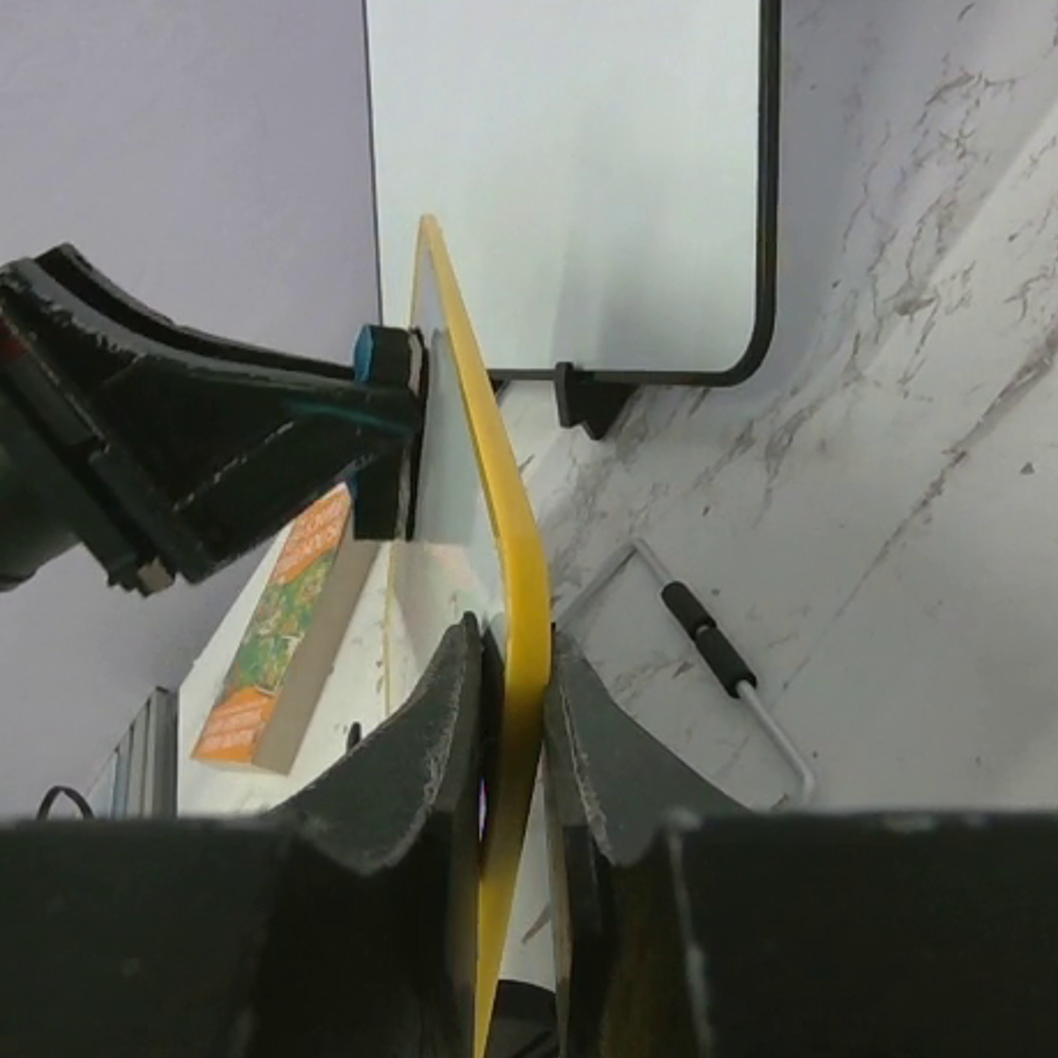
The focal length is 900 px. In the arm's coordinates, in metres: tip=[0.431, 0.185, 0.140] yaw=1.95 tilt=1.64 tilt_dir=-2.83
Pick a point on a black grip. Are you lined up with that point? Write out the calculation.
Black grip: at (681, 600)
Where the gripper would land if it went straight down: (519, 646)
Error right in the picture ≈ -0.051 m, ignoring height (the point only appears right of the landing spot because of the viewpoint)
Error up in the picture ≈ 0.120 m
Picture right, in the arm's axes = (cos(yaw), sin(yaw)) = (cos(1.95), sin(1.95)) = (-0.370, 0.929)
Picture up, in the arm's axes = (-sin(yaw), cos(yaw)) = (-0.929, -0.370)
Move = error right × picture right + error up × picture up = -0.051 × (-0.370, 0.929) + 0.120 × (-0.929, -0.370) = (-0.093, -0.092) m
Target = tip + move = (0.431, 0.185) + (-0.093, -0.092) = (0.338, 0.093) m
Distance to move = √((-0.093)² + (-0.092)²) = 0.131 m
Lined up (within 0.02 m)? 0.131 ≥ 0.02, so no
